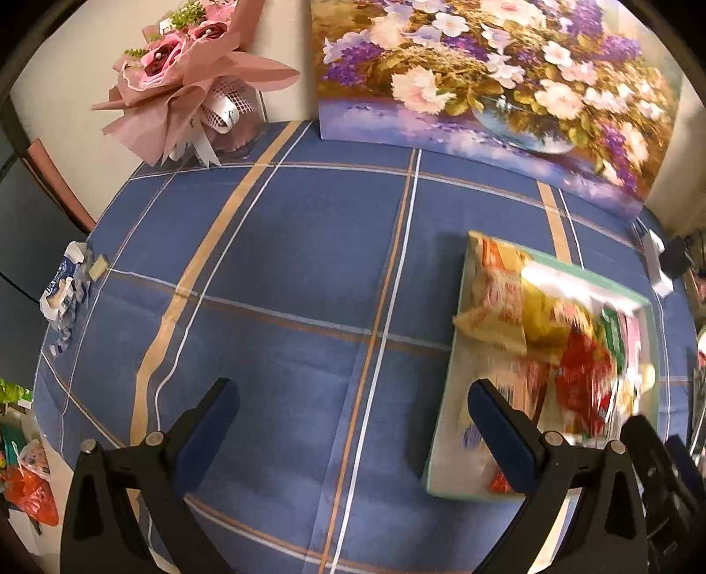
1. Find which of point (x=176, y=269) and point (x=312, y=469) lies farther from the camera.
Point (x=176, y=269) lies farther out.
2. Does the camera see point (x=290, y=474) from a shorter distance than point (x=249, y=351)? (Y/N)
Y
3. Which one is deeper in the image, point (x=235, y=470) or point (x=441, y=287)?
Point (x=441, y=287), I'd say.
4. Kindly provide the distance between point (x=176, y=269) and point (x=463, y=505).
roughly 398mm
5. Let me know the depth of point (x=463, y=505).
The depth is 163mm.
